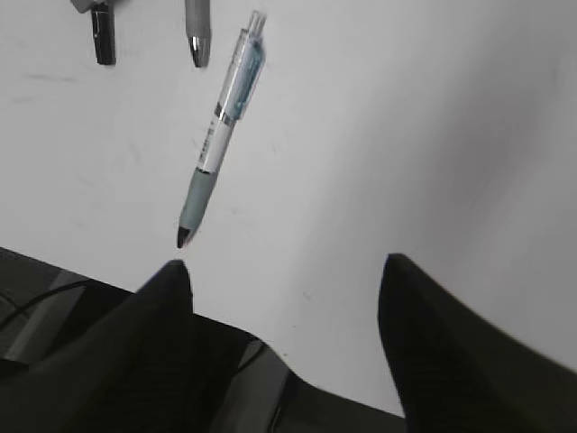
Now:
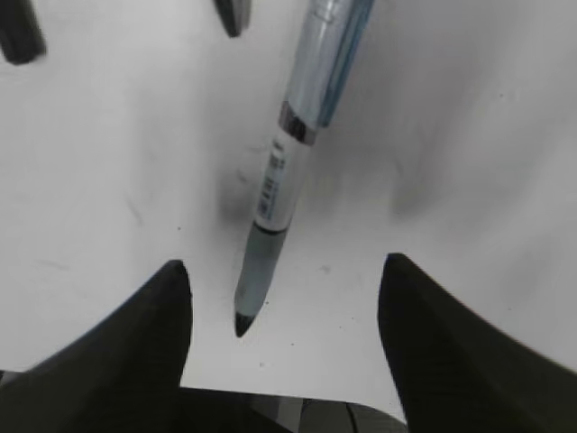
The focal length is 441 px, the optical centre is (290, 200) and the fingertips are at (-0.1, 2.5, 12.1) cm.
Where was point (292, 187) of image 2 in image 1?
[218, 147]
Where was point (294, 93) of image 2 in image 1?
[222, 99]
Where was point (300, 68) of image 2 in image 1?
[225, 87]
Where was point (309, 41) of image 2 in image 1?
[230, 74]
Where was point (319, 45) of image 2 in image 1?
[234, 77]
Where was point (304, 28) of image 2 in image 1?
[228, 68]
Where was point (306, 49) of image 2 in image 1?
[229, 78]
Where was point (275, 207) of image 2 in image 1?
[207, 155]
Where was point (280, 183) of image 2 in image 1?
[211, 142]
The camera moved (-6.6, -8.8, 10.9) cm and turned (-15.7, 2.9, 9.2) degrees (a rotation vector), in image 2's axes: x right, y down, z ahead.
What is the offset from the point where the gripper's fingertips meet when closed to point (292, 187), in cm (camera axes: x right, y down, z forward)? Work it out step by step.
Same point in image 1: (218, 147)
Lens distortion: small
Without the rotation = (218, 147) rotated by (15.7, -2.9, -9.2) degrees = (170, 32)
Shift in y = 32 - 187 = -155 px
Pixels from centre = 32 - 200 = -168 px
Depth = (focal length × move down - pixels from centre × move ahead) / shift = (441 × (-8.8) - (-168) × 10.9) / (-155) = (-3880.8 - (-1831.2)) / (-155) = -2049.6 / (-155) = 13.2 cm
Right of the camera = (x - centre x) × depth / focal length = (292 - 290) × 13.2 / 441 = 0.1 cm
Down from the camera = (y - centre y) × depth / focal length = (187 - 200) × 13.2 / 441 = -0.4 cm
From the fingertips = (right, down, depth) - fingertips = (0.1, -0.4, 13.2) - (-0.1, 2.5, 12.1) = (0.2, -2.9, 1.1) cm
Would the fingertips close on that exact spot? no
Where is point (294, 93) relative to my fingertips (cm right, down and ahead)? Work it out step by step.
Same point in image 1: (222, 99)
Lens distortion: small
Without the rotation = (222, 99) rotated by (15.7, -2.9, -9.2) degrees = (163, -26)
Shift in x = 163 - 294 = -131 px
Pixels from centre = 163 - 290 = -127 px
Depth = (focal length × move right - pixels from centre × move ahead) / shift = (441 × (-6.6) - (-127) × 10.9) / (-131) = (-2910.6 - (-1384.3)) / (-131) = -1526.3 / (-131) = 11.7 cm
Right of the camera = (x - centre x) × depth / focal length = (294 - 290) × 11.7 / 441 = 0.1 cm
Down from the camera = (y - centre y) × depth / focal length = (93 - 200) × 11.7 / 441 = -2.8 cm
From the fingertips = (right, down, depth) - fingertips = (0.1, -2.8, 11.7) - (-0.1, 2.5, 12.1) = (0.2, -5.3, -0.4) cm
Would the fingertips close on that exact spot? no
